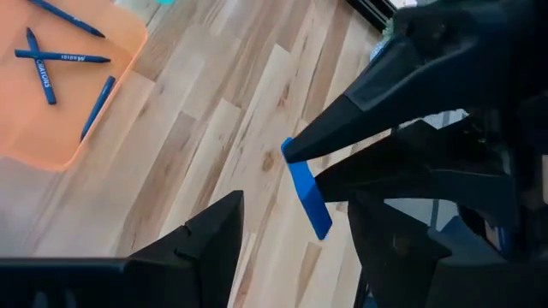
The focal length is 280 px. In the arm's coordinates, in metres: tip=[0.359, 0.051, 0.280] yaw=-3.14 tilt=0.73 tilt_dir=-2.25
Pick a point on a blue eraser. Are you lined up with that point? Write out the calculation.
Blue eraser: at (309, 193)
Where the gripper would land if lowered vertically: (301, 205)
Offset right in the picture: about 0.000 m
Offset up in the picture: about 0.004 m
Picture right, in the arm's axes = (cos(yaw), sin(yaw)) = (cos(-3.14), sin(-3.14)) = (-1.000, -0.002)
Picture up, in the arm's axes = (-sin(yaw), cos(yaw)) = (0.002, -1.000)
Move = offset right * picture right + offset up * picture up = 0.000 * (-1.000, -0.002) + 0.004 * (0.002, -1.000) = (0.000, -0.004) m
Target = tip + move = (0.359, 0.051) + (0.000, -0.004) = (0.359, 0.047) m
Distance to move = sqrt(0.000^2 + (-0.004)^2) = 0.004 m
Lined up (within 0.02 m)? 0.004 < 0.02, so yes
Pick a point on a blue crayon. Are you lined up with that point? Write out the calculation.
Blue crayon: at (21, 54)
Where the gripper would land if lowered vertically: (301, 205)
Offset right in the picture: about -0.172 m
Offset up in the picture: about 0.164 m
Picture right, in the arm's axes = (cos(yaw), sin(yaw)) = (cos(-3.14), sin(-3.14)) = (-1.000, -0.002)
Picture up, in the arm's axes = (-sin(yaw), cos(yaw)) = (0.002, -1.000)
Move = offset right * picture right + offset up * picture up = -0.172 * (-1.000, -0.002) + 0.164 * (0.002, -1.000) = (0.172, -0.164) m
Target = tip + move = (0.359, 0.051) + (0.172, -0.164) = (0.531, -0.113) m
Distance to move = sqrt(0.172^2 + (-0.164)^2) = 0.238 m
Lined up (within 0.02 m)? 0.238 >= 0.02, so no
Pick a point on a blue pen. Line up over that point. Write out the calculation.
Blue pen: at (107, 88)
Where the gripper would land if lowered vertically: (301, 205)
Offset right in the picture: about -0.091 m
Offset up in the picture: about 0.147 m
Picture right, in the arm's axes = (cos(yaw), sin(yaw)) = (cos(-3.14), sin(-3.14)) = (-1.000, -0.002)
Picture up, in the arm's axes = (-sin(yaw), cos(yaw)) = (0.002, -1.000)
Move = offset right * picture right + offset up * picture up = -0.091 * (-1.000, -0.002) + 0.147 * (0.002, -1.000) = (0.091, -0.147) m
Target = tip + move = (0.359, 0.051) + (0.091, -0.147) = (0.450, -0.096) m
Distance to move = sqrt(0.091^2 + (-0.147)^2) = 0.173 m
Lined up already (within 0.02 m)? 0.173 >= 0.02, so no
